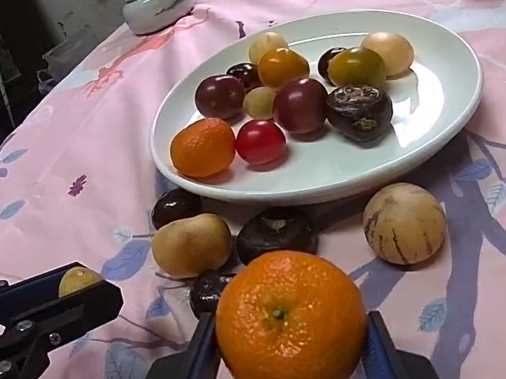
Suppose the robot picks up the large orange at (x=290, y=314), then the pale beige round fruit at (x=402, y=220). Which way does its hand move between the picks, right or left?
right
Is the white plate at (x=438, y=96) neither right of the centre nor in the exact middle of the photo?
no
If the photo is cropped starting at the lower edge, would the large orange at (x=290, y=314) be removed before the pale beige round fruit at (x=402, y=220)?
yes
If a scanner moves across this frame left to right, which of the large orange at (x=290, y=314) or the pale beige round fruit at (x=402, y=220) gets scanned earlier?
the large orange
If depth keying removed only the more distant of the pale beige round fruit at (x=402, y=220) and the large orange at (x=290, y=314), would the large orange at (x=290, y=314) stay in the picture?
yes
If objects were handed over in order from the top of the image to the bottom, which of the pale beige round fruit at (x=402, y=220) or the large orange at (x=290, y=314) would be handed over first?
the pale beige round fruit
